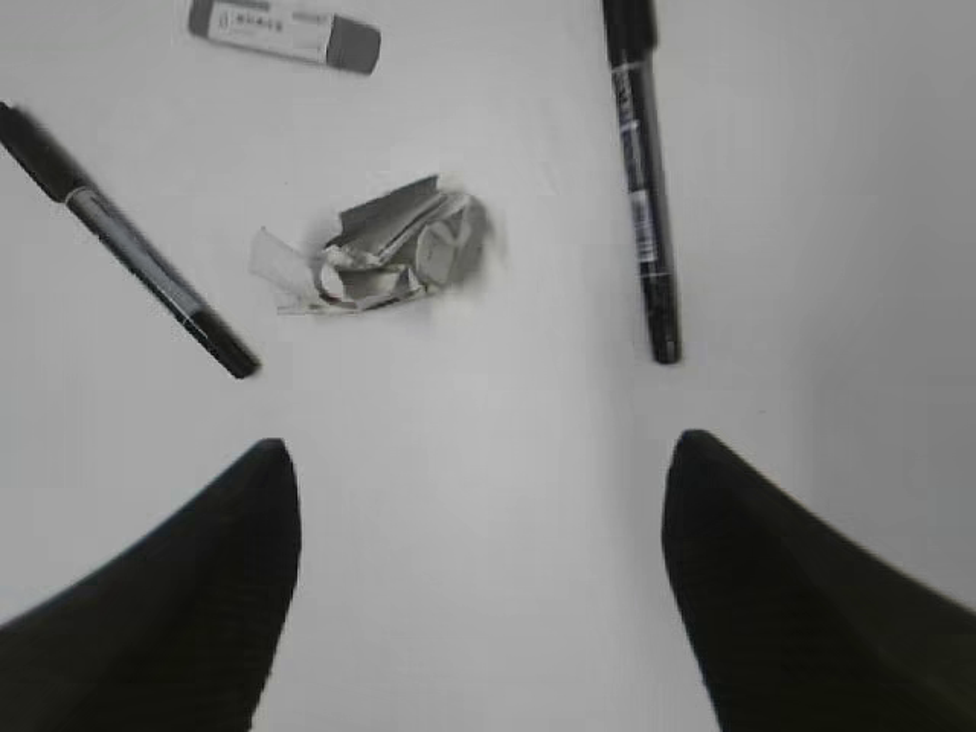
**Question:** How much farther forward along the tool axis is the pen seen at (28, 144) than the fingertips? Give it in metres. Round it. Number only.
**Answer:** 0.18

**Question:** sideways move needed to align with the pen seen at (28, 144)? Give it in metres. Round it.
**Answer:** 0.16 to the left

